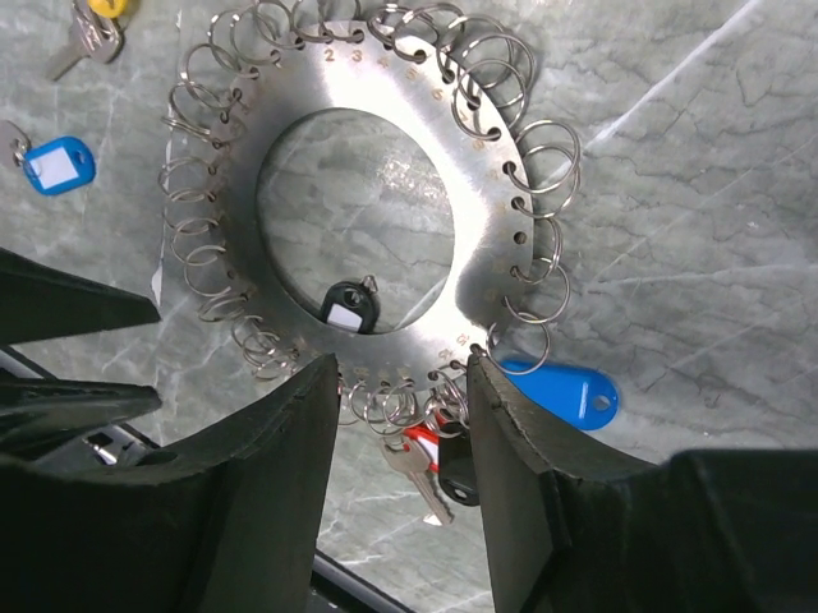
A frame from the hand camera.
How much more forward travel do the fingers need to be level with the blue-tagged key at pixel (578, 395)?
0.9 cm
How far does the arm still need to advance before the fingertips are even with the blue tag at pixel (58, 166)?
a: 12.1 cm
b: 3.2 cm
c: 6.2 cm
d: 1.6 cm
a
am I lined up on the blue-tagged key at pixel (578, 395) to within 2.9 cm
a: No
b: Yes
a
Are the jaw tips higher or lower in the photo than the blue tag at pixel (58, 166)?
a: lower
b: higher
a
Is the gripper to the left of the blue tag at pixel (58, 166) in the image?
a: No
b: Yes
a
